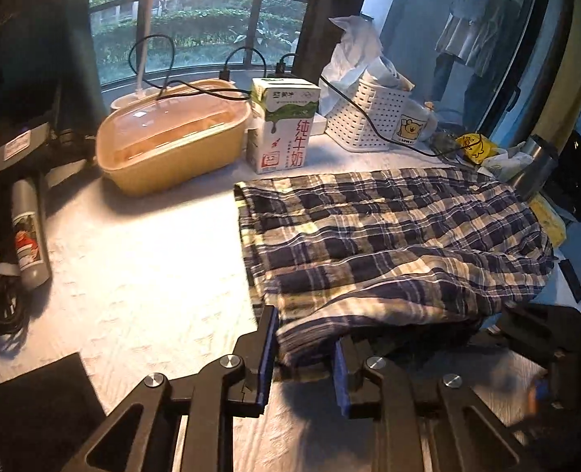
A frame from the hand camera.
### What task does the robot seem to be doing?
Folding a plaid cloth

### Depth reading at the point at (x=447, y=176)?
31.0 cm

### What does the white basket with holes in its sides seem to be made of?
It seems to be made of plastic.

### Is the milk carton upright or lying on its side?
The milk carton is standing upright.

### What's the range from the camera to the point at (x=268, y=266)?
17.9 cm

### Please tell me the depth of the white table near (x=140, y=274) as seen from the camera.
17.6 cm

